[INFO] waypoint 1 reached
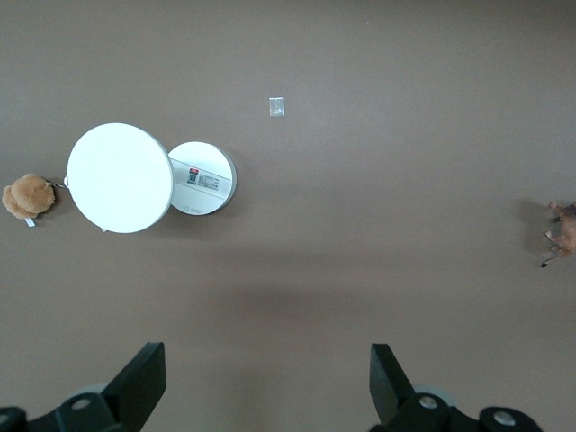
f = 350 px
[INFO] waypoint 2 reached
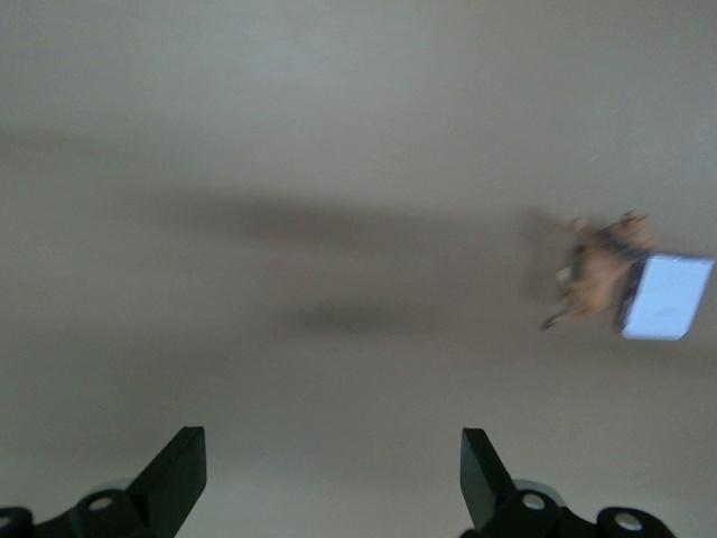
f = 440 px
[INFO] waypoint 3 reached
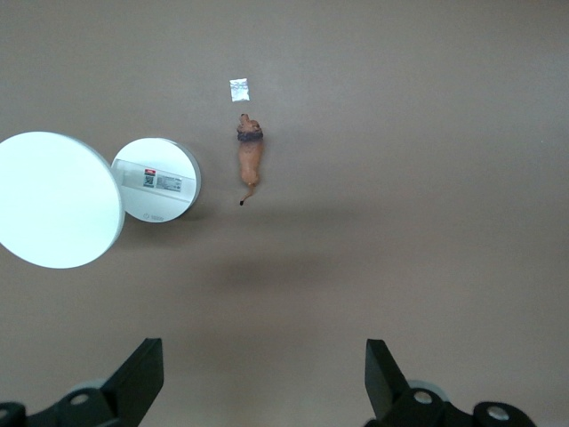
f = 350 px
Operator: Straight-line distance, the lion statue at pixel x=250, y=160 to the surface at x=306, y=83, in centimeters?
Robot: About 14.1 cm
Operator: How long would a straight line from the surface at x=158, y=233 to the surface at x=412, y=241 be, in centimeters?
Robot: About 39.6 cm
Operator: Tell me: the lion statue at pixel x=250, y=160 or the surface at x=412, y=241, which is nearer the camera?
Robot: The lion statue at pixel x=250, y=160
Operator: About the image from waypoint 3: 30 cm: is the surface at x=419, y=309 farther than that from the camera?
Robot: Yes
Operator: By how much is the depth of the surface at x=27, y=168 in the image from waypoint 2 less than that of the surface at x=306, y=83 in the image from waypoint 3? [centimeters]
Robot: 16.3 cm
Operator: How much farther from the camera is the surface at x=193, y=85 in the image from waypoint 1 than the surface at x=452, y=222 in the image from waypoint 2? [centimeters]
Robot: 18.4 cm
